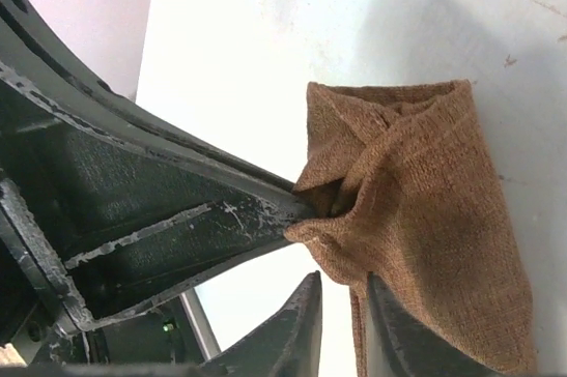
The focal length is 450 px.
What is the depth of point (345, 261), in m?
0.15
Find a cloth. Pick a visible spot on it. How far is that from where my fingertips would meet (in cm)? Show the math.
Where the fingertips would meet: pixel (343, 280), depth ≈ 14.9 cm
Cloth: pixel (400, 187), depth ≈ 13.1 cm
Forward = object depth - fingertip depth = 13.1 - 14.9 = -1.8 cm
Right of the fingertips ≈ 1.7 cm
Down from the fingertips ≈ -2.9 cm
Straight-line distance = √(forward² + right² + down²) = √((-1.8)² + 1.7² + (-2.9)²) = 3.8 cm
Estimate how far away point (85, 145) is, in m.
0.13
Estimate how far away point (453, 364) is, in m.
0.08
